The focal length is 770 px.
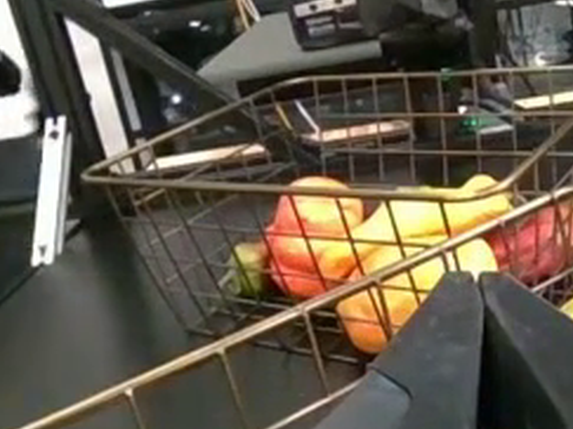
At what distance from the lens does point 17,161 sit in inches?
35.13

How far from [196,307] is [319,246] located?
0.422 ft

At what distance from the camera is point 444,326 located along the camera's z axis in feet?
0.28

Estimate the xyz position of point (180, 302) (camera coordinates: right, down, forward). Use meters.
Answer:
(-0.074, 0.064, 0.581)

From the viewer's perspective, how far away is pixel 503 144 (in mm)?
737

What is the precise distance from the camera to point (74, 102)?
31.60 inches

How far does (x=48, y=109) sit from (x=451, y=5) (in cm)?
44.4

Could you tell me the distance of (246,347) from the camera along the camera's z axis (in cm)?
49.6

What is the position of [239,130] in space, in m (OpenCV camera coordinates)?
(-0.047, -0.090, 0.829)

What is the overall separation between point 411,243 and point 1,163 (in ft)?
1.99

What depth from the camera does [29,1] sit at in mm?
767

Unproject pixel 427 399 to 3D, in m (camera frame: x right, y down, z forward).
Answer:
(0.013, 0.016, 0.067)

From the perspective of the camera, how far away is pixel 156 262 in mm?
661

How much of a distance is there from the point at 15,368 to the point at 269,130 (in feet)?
1.13

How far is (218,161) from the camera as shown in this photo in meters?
0.85

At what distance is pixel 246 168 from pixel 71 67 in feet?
0.65

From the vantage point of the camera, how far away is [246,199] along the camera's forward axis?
761mm

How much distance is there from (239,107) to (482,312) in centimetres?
66.3
